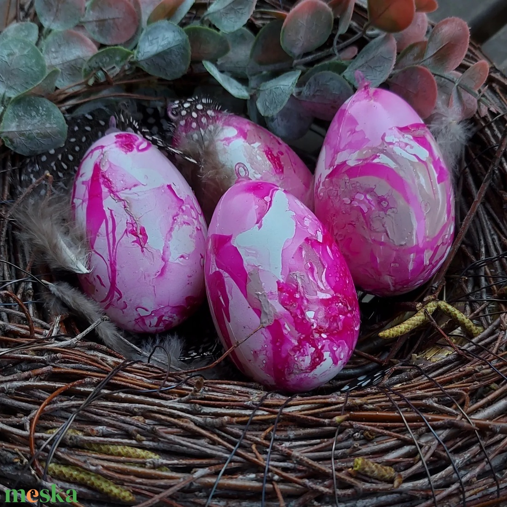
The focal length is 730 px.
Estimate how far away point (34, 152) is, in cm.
22.4
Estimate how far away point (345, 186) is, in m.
0.212
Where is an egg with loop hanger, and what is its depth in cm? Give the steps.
Position in the image: (385, 193)
Edges: (364, 82), (403, 292)
Size in the image = √((403 - 364)² + (292 - 82)²) = 214 px
Physical size ≈ 6.2 cm
Distance from the camera = focal length · physical size / size in the image = 730 · 6.2 / 214 = 21.1 cm
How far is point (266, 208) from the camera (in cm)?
19.8
